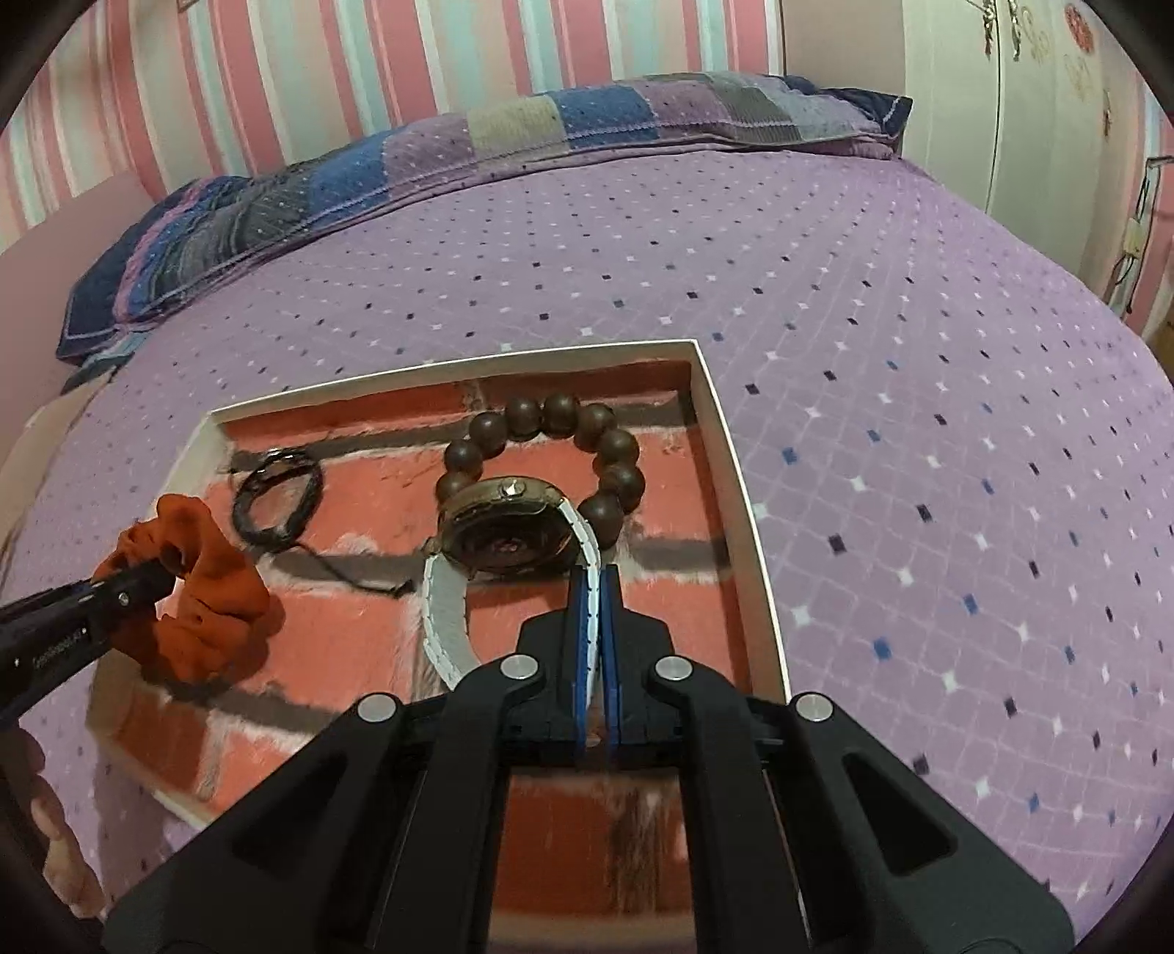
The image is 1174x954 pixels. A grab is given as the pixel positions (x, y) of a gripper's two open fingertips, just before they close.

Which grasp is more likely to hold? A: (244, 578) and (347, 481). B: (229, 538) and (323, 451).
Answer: B

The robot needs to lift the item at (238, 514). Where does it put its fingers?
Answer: [[230, 541], [330, 460]]

